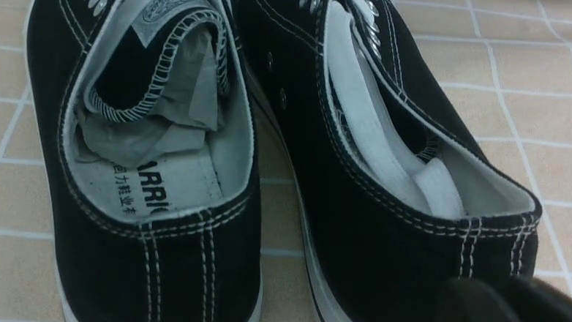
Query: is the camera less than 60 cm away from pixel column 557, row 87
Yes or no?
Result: Yes.
